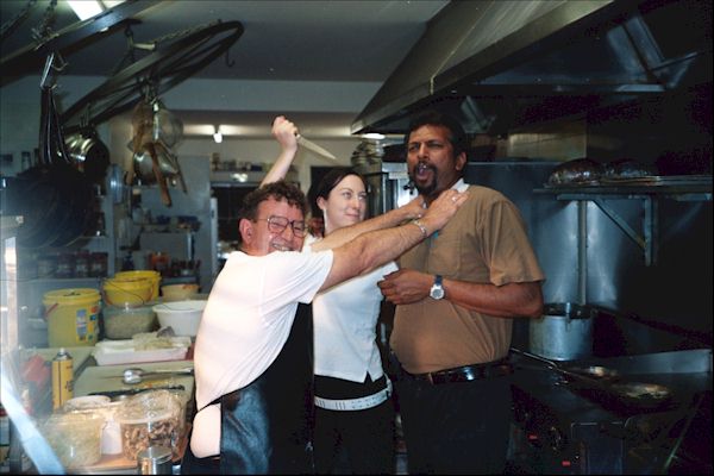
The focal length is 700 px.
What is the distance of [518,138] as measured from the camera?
459 cm

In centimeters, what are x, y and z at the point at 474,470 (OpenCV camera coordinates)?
(36, 72, 214)

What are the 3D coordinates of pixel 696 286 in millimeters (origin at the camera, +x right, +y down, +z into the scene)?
(1442, 205, 2955)

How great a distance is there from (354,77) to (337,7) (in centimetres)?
245

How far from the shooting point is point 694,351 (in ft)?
9.01

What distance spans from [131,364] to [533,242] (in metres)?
2.15

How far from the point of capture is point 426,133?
2367mm

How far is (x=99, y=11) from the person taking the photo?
11.8ft

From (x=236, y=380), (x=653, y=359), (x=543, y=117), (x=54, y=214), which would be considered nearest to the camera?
(x=236, y=380)

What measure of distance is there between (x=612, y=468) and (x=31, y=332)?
113 inches

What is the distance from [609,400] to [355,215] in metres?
1.10

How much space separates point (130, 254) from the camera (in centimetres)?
666

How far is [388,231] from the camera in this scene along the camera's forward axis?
200cm

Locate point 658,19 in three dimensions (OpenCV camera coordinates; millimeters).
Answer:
(1176, -851, 2715)

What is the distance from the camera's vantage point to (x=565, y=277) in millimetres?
3805

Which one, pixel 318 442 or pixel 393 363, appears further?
pixel 393 363

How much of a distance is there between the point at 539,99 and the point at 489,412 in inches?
78.9

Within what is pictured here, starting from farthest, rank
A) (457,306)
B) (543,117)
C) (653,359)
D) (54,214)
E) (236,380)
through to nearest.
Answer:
1. (543,117)
2. (54,214)
3. (653,359)
4. (457,306)
5. (236,380)

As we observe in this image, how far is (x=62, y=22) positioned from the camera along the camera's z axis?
4.35 m

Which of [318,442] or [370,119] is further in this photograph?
[370,119]

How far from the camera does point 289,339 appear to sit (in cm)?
190

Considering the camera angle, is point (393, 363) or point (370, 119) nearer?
point (393, 363)

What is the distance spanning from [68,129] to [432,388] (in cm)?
354
